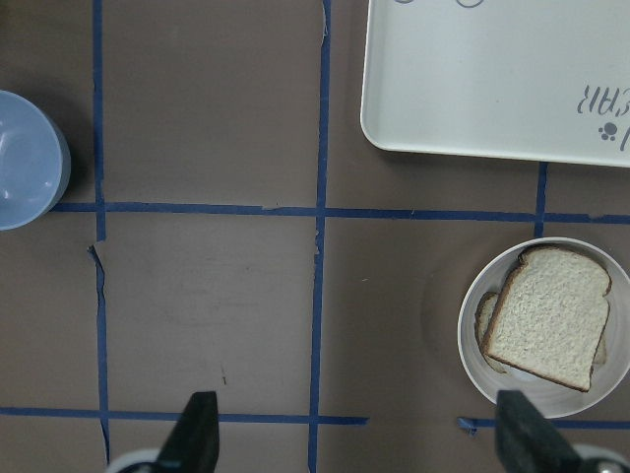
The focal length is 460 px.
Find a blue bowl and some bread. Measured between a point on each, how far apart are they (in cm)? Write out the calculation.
Blue bowl: pixel (33, 147), depth ≈ 48.0 cm
Bread: pixel (547, 322), depth ≈ 47.3 cm
Gap across the image ≈ 56.8 cm
Depth gap = 48.0 - 47.3 = 0.7 cm
Straight-line distance = √(gap across the image² + depth gap²) = √(56.8² + 0.7²) = 56.8 cm
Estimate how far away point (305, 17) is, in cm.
47.7
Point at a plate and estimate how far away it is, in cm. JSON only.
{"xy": [554, 399], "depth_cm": 50.9}
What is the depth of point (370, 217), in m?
0.500
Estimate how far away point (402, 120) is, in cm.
48.6
